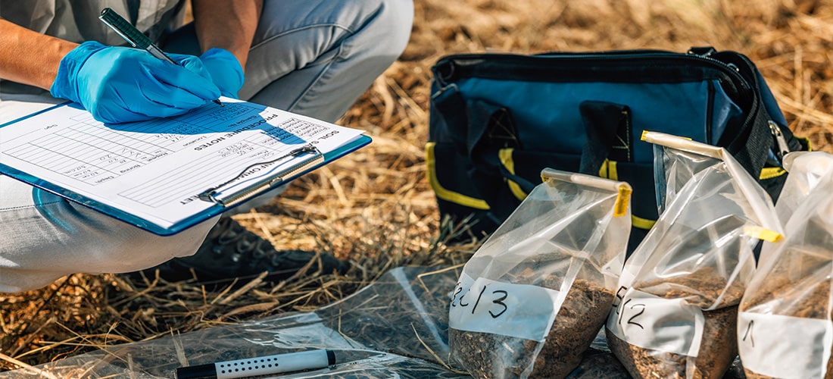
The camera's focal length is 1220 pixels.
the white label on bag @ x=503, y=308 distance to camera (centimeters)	105.5
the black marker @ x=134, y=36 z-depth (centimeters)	111.8
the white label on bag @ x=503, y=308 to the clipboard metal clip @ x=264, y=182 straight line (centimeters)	23.5
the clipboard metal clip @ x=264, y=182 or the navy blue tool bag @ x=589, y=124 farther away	navy blue tool bag
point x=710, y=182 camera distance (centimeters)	103.6
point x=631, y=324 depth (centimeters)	102.1
